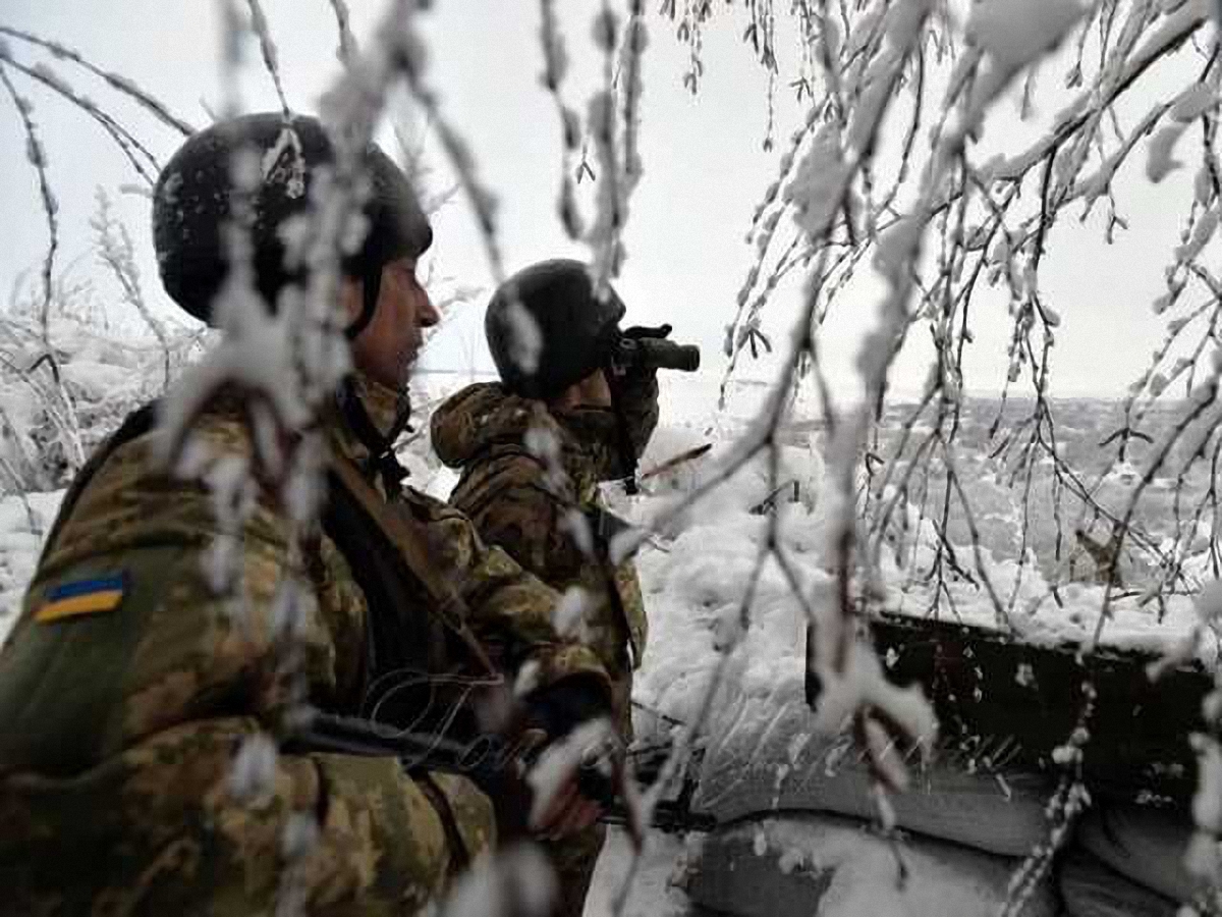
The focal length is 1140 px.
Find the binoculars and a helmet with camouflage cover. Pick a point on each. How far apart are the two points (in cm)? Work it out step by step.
Binoculars: at (653, 351), depth ≈ 196.5 cm
Helmet with camouflage cover: at (273, 208), depth ≈ 112.0 cm
Difference in the image plane ≈ 41.1 cm
Depth difference = 196.5 − 112.0 = 84.5 cm
Total distance = √(difference in the image plane² + depth difference²) = √(41.1² + 84.5²) = 94.0 cm
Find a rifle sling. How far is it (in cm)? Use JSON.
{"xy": [411, 556], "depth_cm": 120.0}
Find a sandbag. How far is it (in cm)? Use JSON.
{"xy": [844, 784], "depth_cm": 198.5}
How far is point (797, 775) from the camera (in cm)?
203.7
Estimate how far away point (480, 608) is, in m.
1.45
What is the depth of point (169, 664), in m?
0.91
